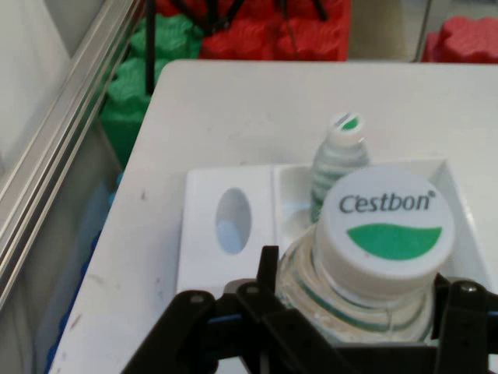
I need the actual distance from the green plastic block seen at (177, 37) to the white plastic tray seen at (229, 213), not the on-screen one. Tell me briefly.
Close to 0.545m.
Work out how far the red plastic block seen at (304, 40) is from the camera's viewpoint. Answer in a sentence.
The camera is 0.911m from the red plastic block seen at (304, 40).
